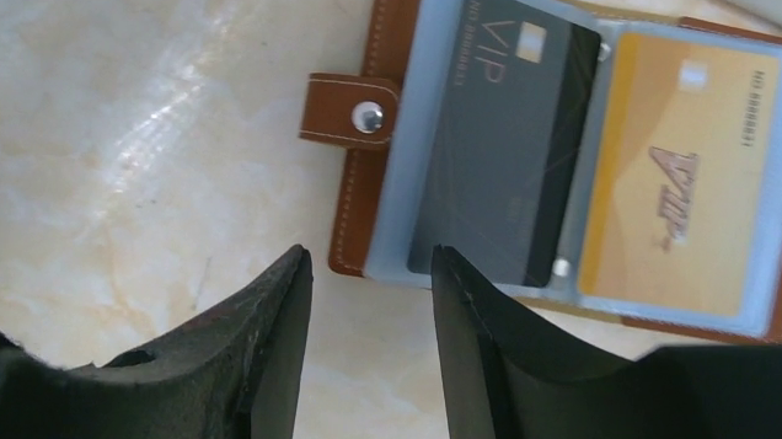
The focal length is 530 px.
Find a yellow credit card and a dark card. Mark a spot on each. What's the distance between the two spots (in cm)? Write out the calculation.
Yellow credit card: at (675, 197), depth ≈ 16.9 cm
Dark card: at (523, 67), depth ≈ 16.3 cm
Offset across the image ≈ 6.5 cm
Depth offset = 16.9 - 16.3 = 0.6 cm
Straight-line distance = √(offset across the image² + depth offset²) = √(6.5² + 0.6²) = 6.5 cm
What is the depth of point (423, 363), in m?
0.18
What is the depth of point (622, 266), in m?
0.17
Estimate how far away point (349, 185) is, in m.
0.17
